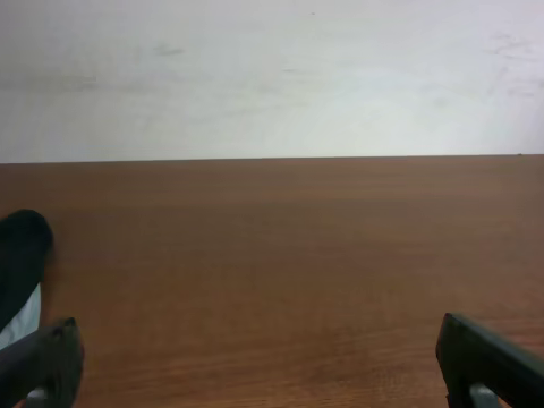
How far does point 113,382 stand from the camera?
0.261 meters

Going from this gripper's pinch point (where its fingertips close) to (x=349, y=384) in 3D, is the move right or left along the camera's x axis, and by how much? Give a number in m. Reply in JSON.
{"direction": "right", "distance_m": 0.061}

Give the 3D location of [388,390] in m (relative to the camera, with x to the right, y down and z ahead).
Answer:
(0.085, 0.137, 0.271)

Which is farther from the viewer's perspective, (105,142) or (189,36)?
(105,142)

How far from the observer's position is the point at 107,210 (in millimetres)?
461

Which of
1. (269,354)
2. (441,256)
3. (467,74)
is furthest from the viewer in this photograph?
(467,74)

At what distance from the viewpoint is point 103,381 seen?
26.2 cm

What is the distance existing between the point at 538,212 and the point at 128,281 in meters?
0.544

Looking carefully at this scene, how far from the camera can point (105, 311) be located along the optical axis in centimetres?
31.8

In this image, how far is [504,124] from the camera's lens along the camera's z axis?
672 mm

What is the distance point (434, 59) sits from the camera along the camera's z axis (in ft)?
1.945

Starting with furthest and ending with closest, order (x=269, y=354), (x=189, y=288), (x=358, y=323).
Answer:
(x=189, y=288), (x=358, y=323), (x=269, y=354)

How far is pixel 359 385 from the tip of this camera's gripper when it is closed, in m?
0.216

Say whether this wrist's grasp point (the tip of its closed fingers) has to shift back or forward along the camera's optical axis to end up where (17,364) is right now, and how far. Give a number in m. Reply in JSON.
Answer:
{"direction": "back", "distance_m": 0.025}

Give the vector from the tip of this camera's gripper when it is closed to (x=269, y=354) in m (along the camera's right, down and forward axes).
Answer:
(0.001, 0.086, 0.197)

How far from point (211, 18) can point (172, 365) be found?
45.2cm

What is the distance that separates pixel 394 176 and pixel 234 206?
27.5 cm

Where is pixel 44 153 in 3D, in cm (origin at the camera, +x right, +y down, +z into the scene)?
(-36.1, -8.0, 57.2)

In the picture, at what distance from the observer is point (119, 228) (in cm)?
43.0

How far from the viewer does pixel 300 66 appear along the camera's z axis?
1.860 feet

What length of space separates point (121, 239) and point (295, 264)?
0.196 metres

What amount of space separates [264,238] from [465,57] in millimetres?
457

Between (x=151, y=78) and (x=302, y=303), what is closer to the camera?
(x=302, y=303)

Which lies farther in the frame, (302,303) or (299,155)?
(299,155)

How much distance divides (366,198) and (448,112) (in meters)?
0.258

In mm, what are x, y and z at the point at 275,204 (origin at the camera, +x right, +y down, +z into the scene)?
(5, 1, 498)

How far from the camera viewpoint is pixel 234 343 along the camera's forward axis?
0.297m
